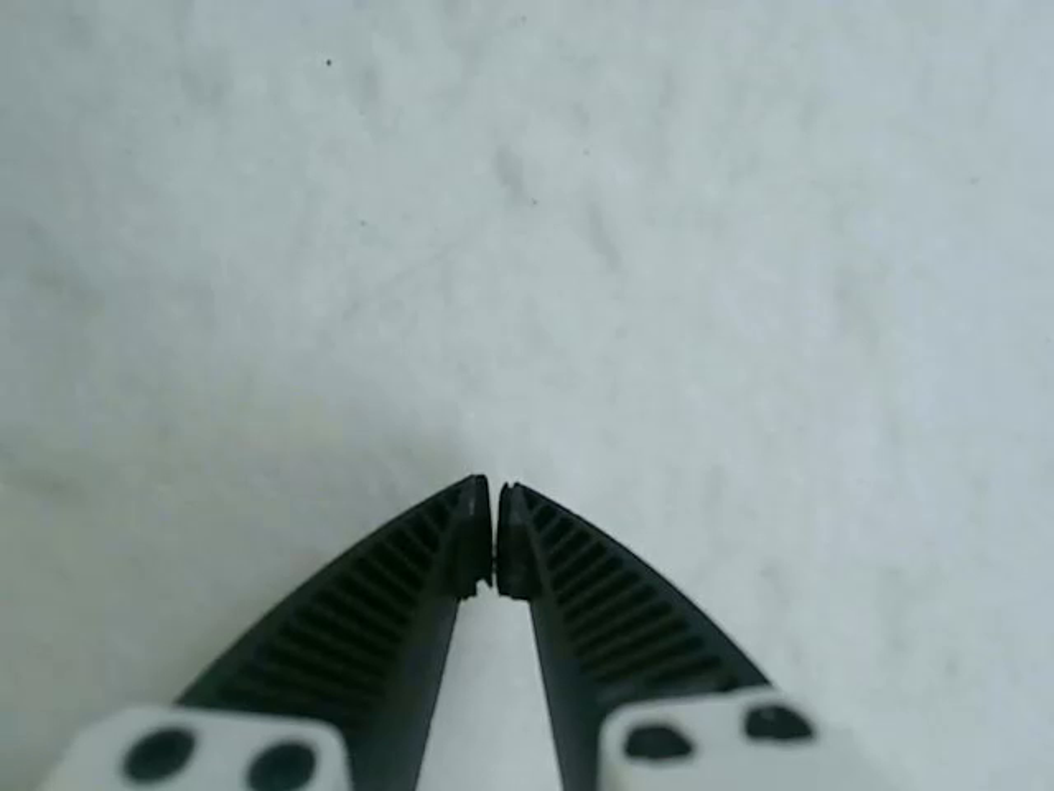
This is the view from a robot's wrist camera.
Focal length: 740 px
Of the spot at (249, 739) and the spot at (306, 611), the spot at (306, 611) is lower.
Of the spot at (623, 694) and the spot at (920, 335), the spot at (623, 694) is higher.
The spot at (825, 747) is 2.2 in above the tabletop.
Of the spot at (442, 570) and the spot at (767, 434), the spot at (767, 434) is lower.
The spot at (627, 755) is 2.2 in above the tabletop.
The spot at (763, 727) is 2.1 in above the tabletop.
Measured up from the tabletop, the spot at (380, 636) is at 1.4 in.
